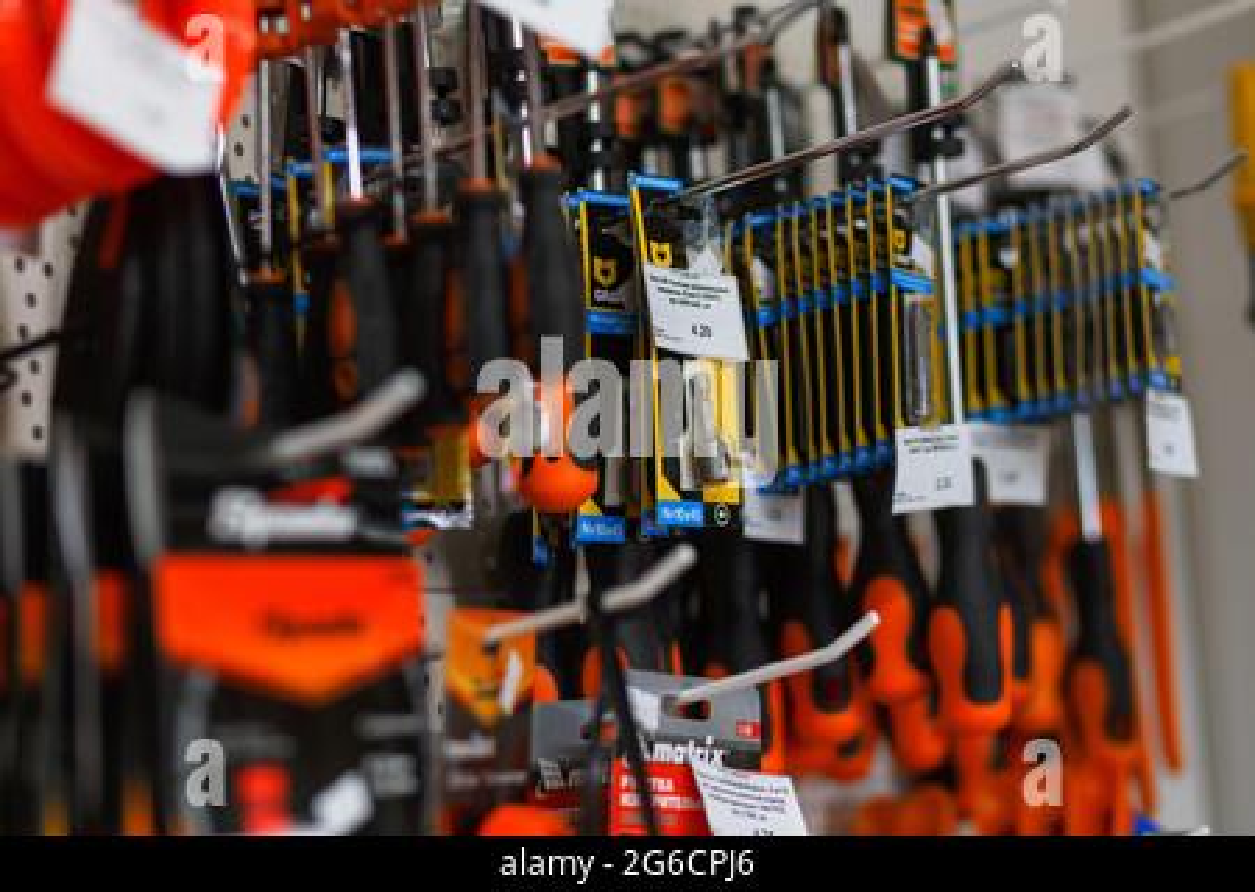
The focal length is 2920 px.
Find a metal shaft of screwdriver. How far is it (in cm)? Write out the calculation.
Pixel: (946, 255)
Endpoints: (932, 54), (960, 422)
Size in pixels = sqrt((960 - 932)**2 + (422 - 54)**2) = 369 px
Actual size ~ 15.5 cm
Depth = focal length * actual size / size in pixels = 2920 * 15.5 / 369 = 122.7 cm
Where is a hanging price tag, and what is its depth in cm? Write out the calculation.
Pixel: (748, 804)
Endpoints: (693, 773), (804, 823)
Size in pixels = sqrt((804 - 693)**2 + (823 - 773)**2) = 122 px
Actual size ~ 4.5 cm
Depth = focal length * actual size / size in pixels = 2920 * 4.5 / 122 = 107.7 cm
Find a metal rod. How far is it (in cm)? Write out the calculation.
Pixel: (854, 137)
Endpoints: (662, 202), (1019, 76)
Size in pixels = sqrt((1019 - 662)**2 + (202 - 76)**2) = 379 px
Actual size ~ 14.1 cm
Depth = focal length * actual size / size in pixels = 2920 * 14.1 / 379 = 108.6 cm
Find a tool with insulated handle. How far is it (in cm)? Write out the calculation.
Pixel: (899, 625)
Endpoints: (871, 478), (921, 773)
Size in pixels = sqrt((921 - 871)**2 + (773 - 478)**2) = 299 px
Actual size ~ 12.4 cm
Depth = focal length * actual size / size in pixels = 2920 * 12.4 / 299 = 121.1 cm
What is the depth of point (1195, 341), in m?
1.634
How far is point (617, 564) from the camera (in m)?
1.105
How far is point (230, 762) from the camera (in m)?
0.837
